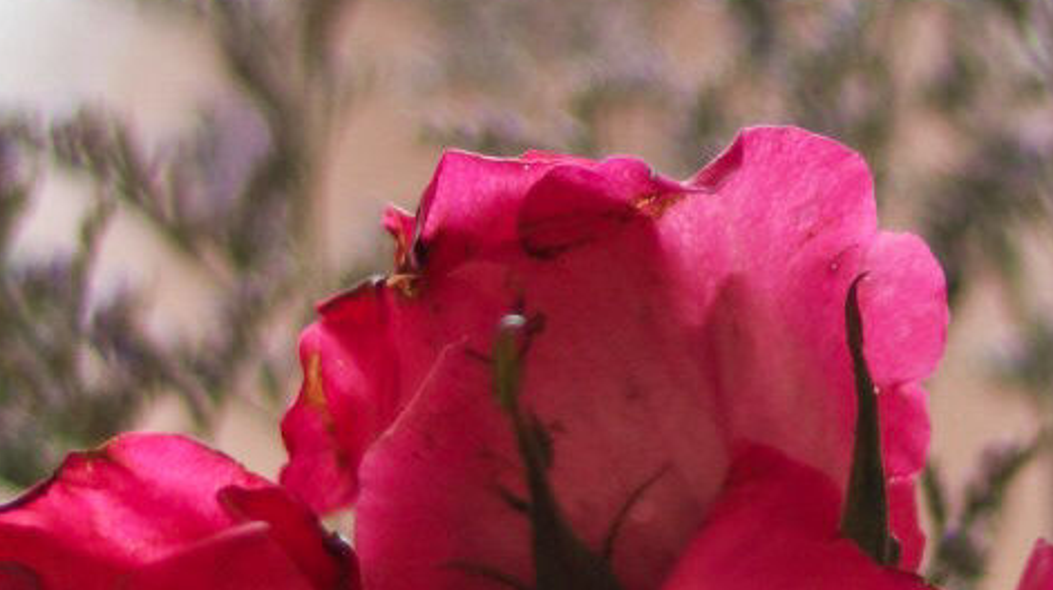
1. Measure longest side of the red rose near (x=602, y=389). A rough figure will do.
5cm
